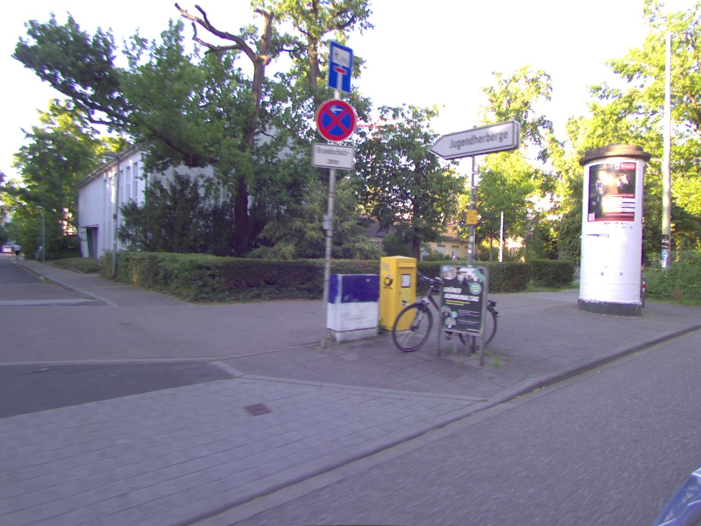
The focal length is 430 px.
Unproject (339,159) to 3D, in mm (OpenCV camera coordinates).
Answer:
(-154, -1438, 6254)

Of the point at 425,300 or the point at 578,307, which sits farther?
the point at 578,307

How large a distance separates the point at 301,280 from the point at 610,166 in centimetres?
850

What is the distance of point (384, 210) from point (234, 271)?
17222 mm

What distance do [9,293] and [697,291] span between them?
72.2ft

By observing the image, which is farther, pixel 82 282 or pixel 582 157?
pixel 82 282

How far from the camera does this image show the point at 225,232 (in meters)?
18.2

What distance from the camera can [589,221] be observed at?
11483 millimetres

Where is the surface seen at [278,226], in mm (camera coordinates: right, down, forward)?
(-2941, -1453, 17915)

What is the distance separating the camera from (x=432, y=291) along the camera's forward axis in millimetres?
6366

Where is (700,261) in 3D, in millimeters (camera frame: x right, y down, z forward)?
(13823, -37, 16979)

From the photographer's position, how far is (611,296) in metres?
11.0

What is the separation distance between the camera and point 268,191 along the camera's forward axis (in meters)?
17.9

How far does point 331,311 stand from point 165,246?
12.9 m

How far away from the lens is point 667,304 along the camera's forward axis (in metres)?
13.3

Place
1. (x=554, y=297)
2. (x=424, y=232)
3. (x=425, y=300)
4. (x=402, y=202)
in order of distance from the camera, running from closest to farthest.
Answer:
(x=425, y=300)
(x=554, y=297)
(x=424, y=232)
(x=402, y=202)

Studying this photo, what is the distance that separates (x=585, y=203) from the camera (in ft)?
38.4

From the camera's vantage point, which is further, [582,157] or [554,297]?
[554,297]

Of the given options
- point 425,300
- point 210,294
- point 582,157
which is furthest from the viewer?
point 582,157

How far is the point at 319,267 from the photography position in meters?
11.9

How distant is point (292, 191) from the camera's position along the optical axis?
18.4 metres

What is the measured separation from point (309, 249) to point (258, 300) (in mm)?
6019

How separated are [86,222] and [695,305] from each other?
41118 millimetres
